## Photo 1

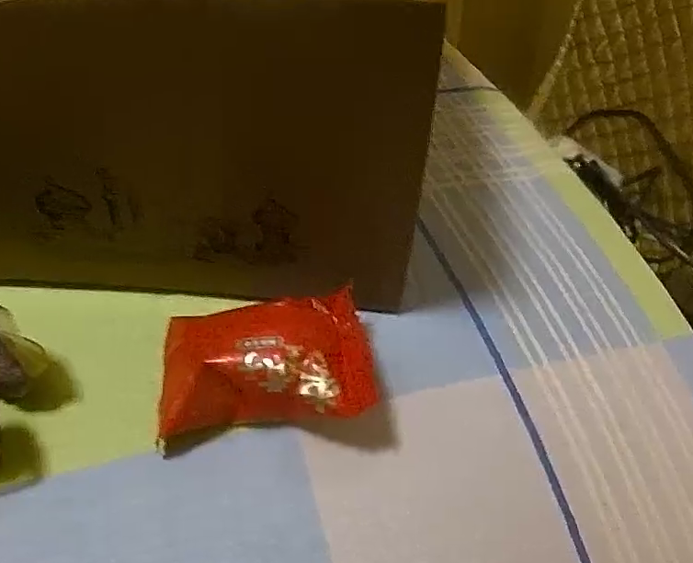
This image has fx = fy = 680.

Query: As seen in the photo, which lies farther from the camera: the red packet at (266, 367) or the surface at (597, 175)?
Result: the surface at (597, 175)
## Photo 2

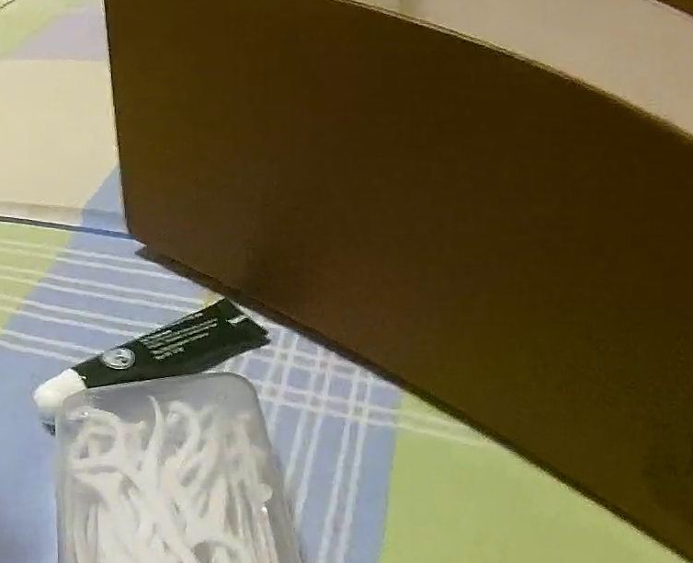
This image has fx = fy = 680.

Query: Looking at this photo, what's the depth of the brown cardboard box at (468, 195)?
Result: ~0.180 meters
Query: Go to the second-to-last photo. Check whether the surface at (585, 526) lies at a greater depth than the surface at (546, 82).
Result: no
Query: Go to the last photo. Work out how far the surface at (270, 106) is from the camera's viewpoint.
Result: ~0.198 meters
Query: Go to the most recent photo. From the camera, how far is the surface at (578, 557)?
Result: ~0.191 meters
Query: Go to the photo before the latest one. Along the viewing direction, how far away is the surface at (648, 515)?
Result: ~0.196 meters
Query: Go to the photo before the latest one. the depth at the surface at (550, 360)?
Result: ~0.236 meters
